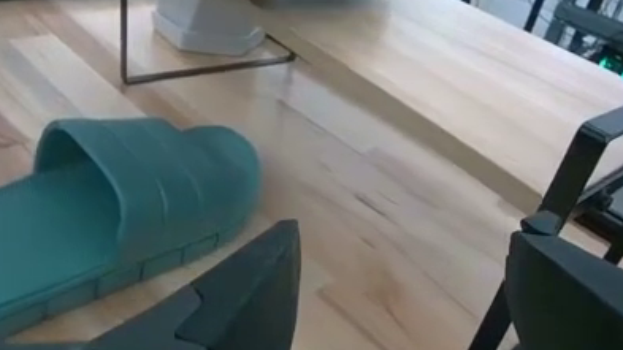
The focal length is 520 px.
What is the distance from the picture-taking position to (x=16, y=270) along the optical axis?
277 millimetres

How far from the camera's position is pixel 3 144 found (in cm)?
39.7

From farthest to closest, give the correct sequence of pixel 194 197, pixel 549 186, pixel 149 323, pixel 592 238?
1. pixel 592 238
2. pixel 194 197
3. pixel 549 186
4. pixel 149 323

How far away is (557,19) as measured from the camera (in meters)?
2.820

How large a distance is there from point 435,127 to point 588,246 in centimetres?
27.4

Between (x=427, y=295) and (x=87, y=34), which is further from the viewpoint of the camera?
(x=87, y=34)

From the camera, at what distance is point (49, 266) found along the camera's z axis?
0.926 feet

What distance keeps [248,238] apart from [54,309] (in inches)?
4.82

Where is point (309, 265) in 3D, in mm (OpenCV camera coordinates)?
(0, 60, 348)

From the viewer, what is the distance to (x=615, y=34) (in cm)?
252.4

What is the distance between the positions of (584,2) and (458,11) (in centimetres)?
307.8

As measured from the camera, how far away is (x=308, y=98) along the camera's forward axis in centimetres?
54.6

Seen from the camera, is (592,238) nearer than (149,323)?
No

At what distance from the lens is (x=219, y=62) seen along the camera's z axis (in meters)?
0.580

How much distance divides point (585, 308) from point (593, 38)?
306.9cm

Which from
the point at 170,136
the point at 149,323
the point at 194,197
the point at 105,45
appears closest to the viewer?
the point at 149,323

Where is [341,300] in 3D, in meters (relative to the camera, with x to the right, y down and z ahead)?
(0.020, 0.079, 0.328)

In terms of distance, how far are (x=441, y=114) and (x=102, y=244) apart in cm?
19.9

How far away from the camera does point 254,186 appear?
367 mm

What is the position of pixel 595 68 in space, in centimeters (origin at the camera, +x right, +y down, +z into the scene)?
(19.4, -7.3, 33.4)

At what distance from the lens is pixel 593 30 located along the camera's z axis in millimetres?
2613

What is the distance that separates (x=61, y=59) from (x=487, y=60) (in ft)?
1.366

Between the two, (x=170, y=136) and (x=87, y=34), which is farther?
(x=87, y=34)
